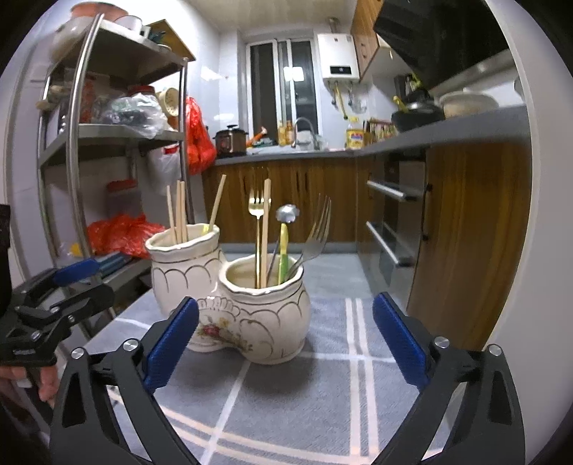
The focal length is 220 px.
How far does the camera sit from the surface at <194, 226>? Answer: 24.8 cm
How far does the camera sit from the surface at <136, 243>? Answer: 59.6 cm
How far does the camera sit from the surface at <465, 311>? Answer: 29.9 cm
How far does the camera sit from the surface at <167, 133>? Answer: 67.2 cm
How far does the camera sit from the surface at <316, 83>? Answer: 181.6 cm
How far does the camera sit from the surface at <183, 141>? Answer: 79.8 cm
